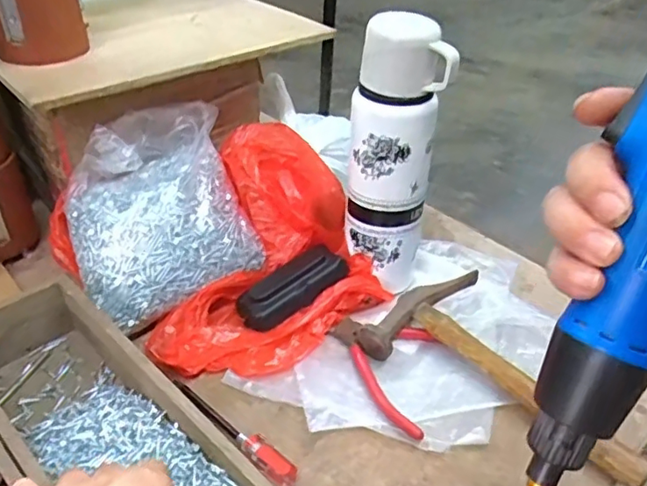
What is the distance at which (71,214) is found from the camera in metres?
0.515

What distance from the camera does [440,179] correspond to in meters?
2.332

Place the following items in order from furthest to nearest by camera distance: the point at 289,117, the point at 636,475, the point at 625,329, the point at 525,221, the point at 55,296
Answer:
the point at 525,221, the point at 289,117, the point at 55,296, the point at 636,475, the point at 625,329

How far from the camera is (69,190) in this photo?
0.537 meters

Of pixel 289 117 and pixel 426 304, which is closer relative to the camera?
pixel 426 304

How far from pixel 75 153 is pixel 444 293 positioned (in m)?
0.368

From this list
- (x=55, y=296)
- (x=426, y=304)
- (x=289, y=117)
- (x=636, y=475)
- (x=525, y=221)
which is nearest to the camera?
(x=636, y=475)

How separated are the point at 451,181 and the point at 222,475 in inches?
82.88

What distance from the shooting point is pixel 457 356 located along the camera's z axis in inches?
20.01

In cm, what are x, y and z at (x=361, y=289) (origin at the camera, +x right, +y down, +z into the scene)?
(3.7, 4.4, 55.5)

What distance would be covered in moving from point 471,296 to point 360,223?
5.35 inches

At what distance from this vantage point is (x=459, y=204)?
225.1cm

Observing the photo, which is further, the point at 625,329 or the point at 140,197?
the point at 140,197

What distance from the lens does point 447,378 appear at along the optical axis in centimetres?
49.8

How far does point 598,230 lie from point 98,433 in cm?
34.5

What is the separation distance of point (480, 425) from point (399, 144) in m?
0.237

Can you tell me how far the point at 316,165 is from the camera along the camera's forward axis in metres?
0.578

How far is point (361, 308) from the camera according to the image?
56.2 centimetres

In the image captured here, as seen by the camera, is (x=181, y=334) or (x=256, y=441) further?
(x=181, y=334)

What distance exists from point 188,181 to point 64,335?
170 mm

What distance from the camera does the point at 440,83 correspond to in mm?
459

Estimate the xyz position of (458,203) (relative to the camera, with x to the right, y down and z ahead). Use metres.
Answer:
(0.530, -0.156, 2.261)

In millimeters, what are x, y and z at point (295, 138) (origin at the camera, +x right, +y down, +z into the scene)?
(-28, -104, 576)
